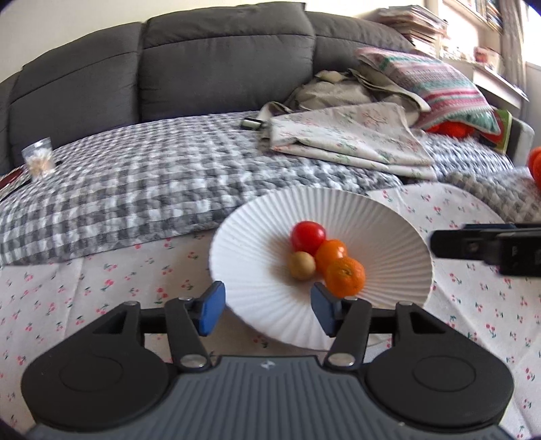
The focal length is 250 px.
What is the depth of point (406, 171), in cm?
37.9
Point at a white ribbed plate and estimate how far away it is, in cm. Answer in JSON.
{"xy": [250, 248], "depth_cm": 26.1}
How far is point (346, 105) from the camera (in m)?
0.545
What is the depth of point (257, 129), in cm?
51.4
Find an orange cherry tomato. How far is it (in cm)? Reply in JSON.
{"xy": [331, 249], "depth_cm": 24.4}
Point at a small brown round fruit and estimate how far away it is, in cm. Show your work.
Pixel: (301, 263)
Edges: (301, 251), (301, 280)
Size in pixels = 280 - 251 = 29 px
Physical size ≈ 2.8 cm
Distance = focal length * physical size / size in pixels = 250 * 2.8 / 29 = 24.1 cm
